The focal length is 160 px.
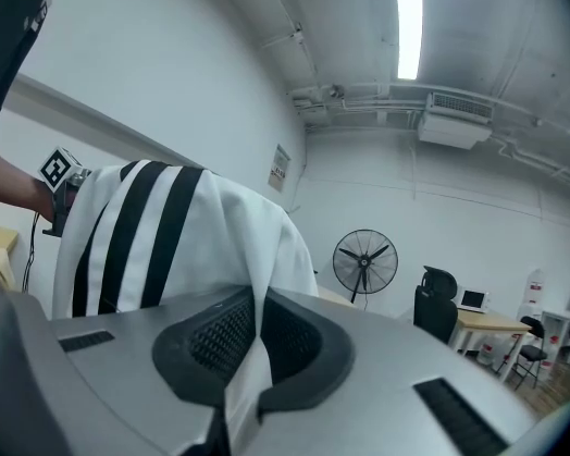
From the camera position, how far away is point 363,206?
2.312 m

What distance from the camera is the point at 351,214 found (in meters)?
2.369

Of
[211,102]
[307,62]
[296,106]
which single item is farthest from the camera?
[296,106]

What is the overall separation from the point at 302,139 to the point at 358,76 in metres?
1.302

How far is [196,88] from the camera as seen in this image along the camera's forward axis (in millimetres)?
828

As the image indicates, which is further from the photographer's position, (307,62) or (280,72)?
(280,72)

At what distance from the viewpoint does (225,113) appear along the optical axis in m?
1.132

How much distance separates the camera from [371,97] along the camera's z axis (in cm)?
176.5

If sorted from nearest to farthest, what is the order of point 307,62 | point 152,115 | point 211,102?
point 152,115, point 211,102, point 307,62

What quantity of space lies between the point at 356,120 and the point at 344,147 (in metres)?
0.515

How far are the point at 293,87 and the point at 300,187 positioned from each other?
155.0cm

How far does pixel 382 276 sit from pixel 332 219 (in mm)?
1047

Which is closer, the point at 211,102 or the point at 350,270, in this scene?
the point at 211,102

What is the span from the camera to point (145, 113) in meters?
0.613

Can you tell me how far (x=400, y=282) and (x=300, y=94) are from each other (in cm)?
293.9

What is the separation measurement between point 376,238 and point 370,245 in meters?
0.112

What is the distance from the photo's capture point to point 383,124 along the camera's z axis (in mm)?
2203

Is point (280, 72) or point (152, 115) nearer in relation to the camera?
point (152, 115)

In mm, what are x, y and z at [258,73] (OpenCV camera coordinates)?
(-242, -1647, 1303)

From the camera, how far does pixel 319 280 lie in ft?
7.982

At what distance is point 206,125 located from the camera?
1008mm

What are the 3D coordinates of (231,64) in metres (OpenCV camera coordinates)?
(-0.439, -1.436, 0.991)

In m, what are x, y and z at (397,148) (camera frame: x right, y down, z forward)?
(1.779, -1.161, 2.156)
